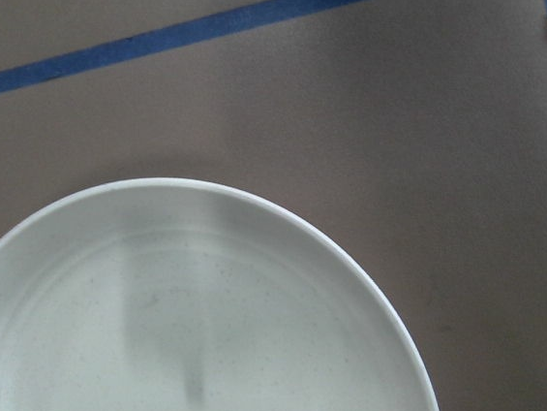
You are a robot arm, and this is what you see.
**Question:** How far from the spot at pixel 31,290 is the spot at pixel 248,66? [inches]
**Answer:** Estimated: 5.1 inches.

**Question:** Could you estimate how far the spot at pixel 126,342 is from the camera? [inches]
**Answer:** Approximately 7.5 inches.

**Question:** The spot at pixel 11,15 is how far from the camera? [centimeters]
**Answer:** I'd say 21.0 centimeters.

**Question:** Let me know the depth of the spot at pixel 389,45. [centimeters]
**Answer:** Depth: 18.0 centimeters.

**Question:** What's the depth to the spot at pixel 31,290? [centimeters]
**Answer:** Its depth is about 18.3 centimeters.

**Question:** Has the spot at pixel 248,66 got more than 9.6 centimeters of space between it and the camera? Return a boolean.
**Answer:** true

